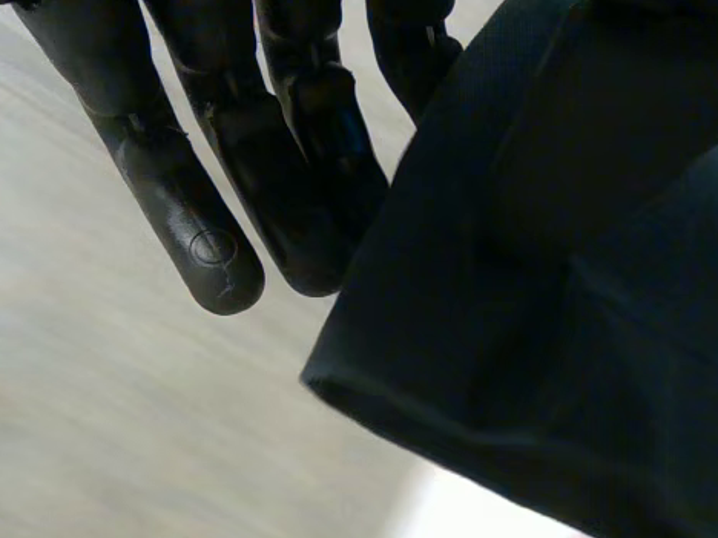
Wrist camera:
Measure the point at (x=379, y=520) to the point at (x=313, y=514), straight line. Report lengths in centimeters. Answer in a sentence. I'd say 7.1 cm.
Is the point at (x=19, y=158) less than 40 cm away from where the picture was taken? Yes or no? No
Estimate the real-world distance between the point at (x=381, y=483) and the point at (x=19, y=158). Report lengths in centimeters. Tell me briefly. About 45.9 cm.
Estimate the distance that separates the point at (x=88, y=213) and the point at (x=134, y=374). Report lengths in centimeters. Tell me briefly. Approximately 15.3 cm.
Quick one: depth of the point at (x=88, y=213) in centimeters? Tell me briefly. About 56.2 cm.
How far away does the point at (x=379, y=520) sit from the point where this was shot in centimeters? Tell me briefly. 60.5 cm or so.
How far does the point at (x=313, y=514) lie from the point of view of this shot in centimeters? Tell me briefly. Roughly 58.4 cm.
